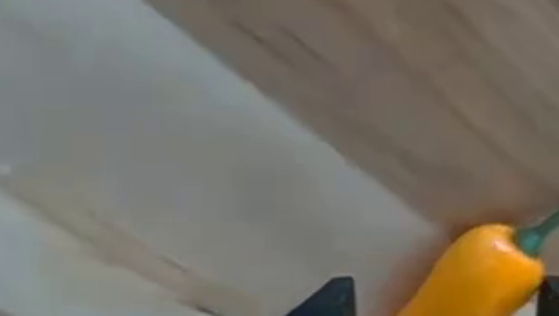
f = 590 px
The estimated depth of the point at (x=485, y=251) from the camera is 100 millimetres.
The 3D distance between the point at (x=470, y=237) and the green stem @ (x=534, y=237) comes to 12 millimetres.
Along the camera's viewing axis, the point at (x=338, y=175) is 104 millimetres out.
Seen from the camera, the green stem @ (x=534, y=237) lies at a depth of 99 millimetres.
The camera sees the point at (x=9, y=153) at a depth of 117 millimetres.
